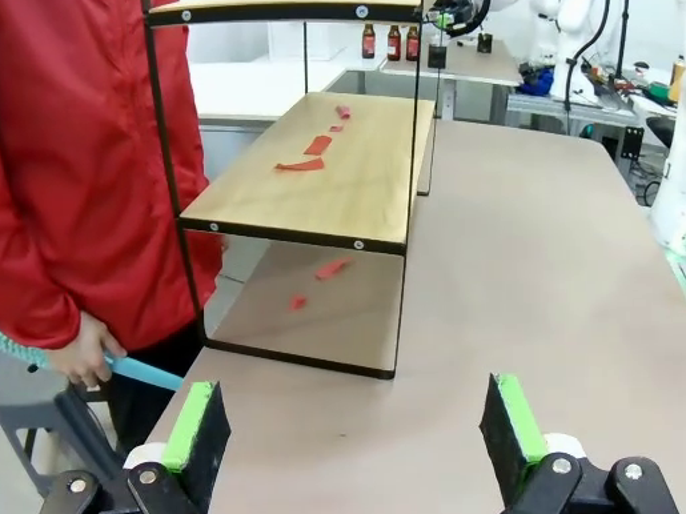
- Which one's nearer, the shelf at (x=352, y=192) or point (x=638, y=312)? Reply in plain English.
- The shelf at (x=352, y=192), I think.
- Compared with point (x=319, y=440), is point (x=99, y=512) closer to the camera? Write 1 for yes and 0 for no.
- 1
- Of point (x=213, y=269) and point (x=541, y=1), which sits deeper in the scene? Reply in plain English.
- I think point (x=541, y=1).
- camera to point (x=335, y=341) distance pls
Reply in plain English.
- The depth is 51.3 cm.
